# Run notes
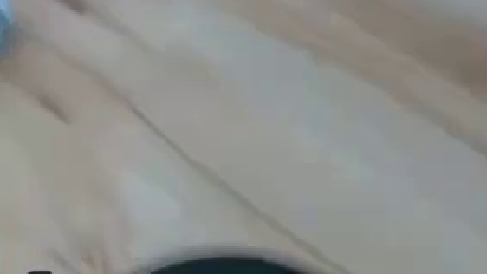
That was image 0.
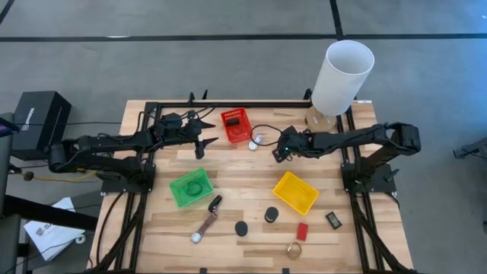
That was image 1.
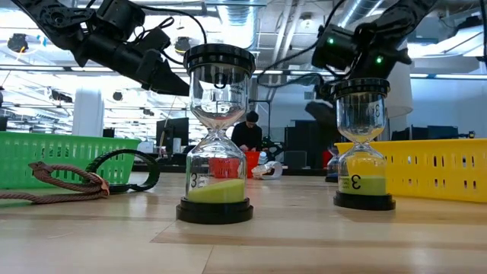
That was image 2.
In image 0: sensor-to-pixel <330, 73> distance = 202 mm
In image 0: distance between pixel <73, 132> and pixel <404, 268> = 111 mm
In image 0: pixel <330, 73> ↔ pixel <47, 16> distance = 97 mm
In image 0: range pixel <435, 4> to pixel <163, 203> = 123 mm
